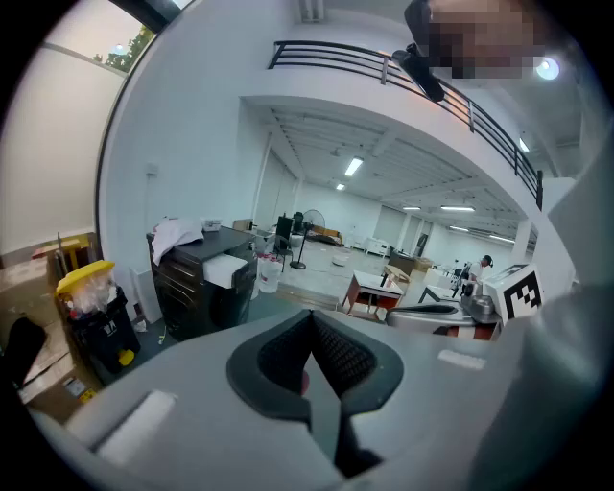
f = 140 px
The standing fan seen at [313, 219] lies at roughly 3.3 meters from the camera.
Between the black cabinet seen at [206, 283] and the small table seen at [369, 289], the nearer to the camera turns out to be the black cabinet.
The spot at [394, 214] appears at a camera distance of 4.9 meters.
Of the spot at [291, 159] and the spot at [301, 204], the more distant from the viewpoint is the spot at [301, 204].
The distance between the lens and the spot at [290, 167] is 4.3 meters.
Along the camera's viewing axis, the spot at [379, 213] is 5.0 meters out.
